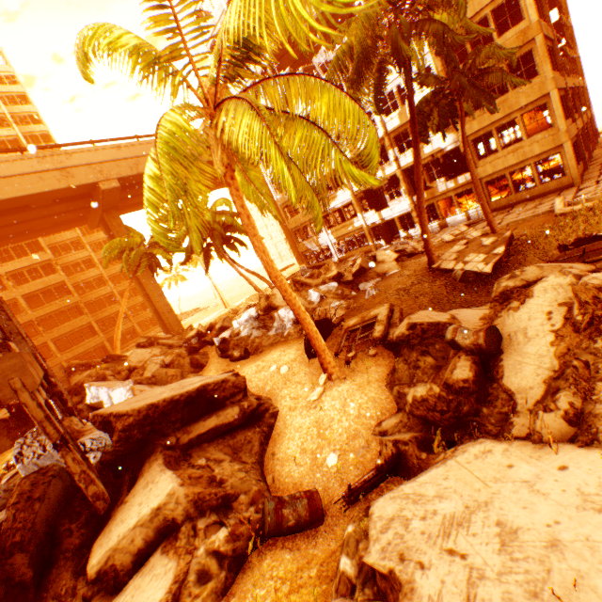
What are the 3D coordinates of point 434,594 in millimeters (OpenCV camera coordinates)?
(1099, 2418, 2484)

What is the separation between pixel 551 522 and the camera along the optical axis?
2.64 metres

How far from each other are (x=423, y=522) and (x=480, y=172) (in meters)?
24.0

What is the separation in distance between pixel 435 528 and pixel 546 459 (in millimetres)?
1499

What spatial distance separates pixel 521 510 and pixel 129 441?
22.0ft

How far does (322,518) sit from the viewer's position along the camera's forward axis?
4.86 metres

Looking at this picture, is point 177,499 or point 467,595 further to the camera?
point 177,499

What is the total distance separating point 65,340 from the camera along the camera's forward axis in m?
49.2

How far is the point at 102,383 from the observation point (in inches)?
504

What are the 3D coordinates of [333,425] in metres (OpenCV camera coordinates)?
(0.75, 2.86, 6.92)

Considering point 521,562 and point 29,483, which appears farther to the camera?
point 29,483

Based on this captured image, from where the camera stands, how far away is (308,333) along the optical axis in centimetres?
806

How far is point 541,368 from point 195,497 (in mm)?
5948

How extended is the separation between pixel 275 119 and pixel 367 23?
855 centimetres

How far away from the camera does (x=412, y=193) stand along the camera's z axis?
25.3 metres

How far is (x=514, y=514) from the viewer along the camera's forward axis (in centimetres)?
288

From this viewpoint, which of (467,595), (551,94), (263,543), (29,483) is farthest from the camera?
(551,94)

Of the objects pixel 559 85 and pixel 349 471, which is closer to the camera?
pixel 349 471

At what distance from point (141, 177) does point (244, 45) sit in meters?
30.9

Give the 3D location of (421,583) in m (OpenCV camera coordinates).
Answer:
(1.05, 2.45, 2.61)

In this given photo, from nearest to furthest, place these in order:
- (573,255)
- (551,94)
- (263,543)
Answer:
(263,543)
(573,255)
(551,94)

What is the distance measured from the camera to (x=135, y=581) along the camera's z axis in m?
4.29

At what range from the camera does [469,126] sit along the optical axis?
802 inches
